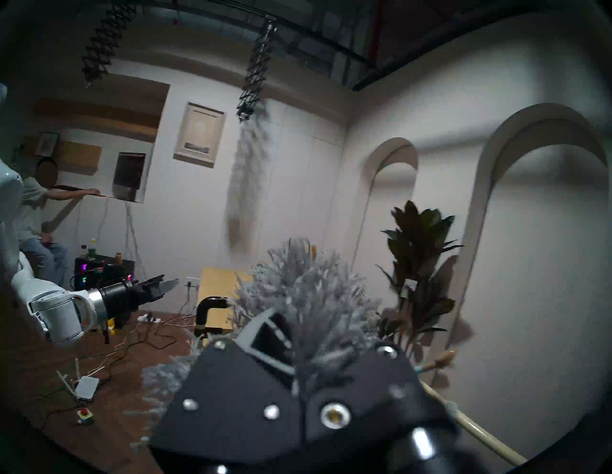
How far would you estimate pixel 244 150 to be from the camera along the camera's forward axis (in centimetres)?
240.8

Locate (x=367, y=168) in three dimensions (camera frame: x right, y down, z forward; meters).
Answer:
(0.708, -0.747, 2.488)

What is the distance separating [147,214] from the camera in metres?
2.127

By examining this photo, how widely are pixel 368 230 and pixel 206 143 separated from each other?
1.913 m

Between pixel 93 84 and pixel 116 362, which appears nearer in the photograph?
pixel 116 362

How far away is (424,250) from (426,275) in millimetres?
197

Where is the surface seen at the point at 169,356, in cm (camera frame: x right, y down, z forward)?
(-105.2, 94.5, 169.5)

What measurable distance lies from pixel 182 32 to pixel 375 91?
216.1cm

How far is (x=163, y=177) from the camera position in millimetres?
2141

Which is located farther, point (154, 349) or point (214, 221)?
point (214, 221)

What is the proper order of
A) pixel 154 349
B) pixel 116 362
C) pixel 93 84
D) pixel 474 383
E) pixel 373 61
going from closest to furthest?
pixel 474 383 < pixel 116 362 < pixel 154 349 < pixel 93 84 < pixel 373 61

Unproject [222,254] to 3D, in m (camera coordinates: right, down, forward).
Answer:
(-0.859, 0.188, 2.479)

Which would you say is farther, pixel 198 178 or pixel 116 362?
pixel 198 178

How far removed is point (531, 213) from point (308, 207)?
6.867ft

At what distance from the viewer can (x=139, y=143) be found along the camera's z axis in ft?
7.159

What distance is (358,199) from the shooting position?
254.4 cm

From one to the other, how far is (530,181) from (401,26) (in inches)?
146.67

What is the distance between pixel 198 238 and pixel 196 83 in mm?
1567

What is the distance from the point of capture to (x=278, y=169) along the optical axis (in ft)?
8.461

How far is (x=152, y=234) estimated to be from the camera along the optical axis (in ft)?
7.129

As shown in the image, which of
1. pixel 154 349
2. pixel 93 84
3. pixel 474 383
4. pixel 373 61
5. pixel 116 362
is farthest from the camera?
pixel 373 61

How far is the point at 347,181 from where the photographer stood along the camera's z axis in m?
2.676

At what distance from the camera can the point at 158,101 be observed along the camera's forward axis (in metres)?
2.181
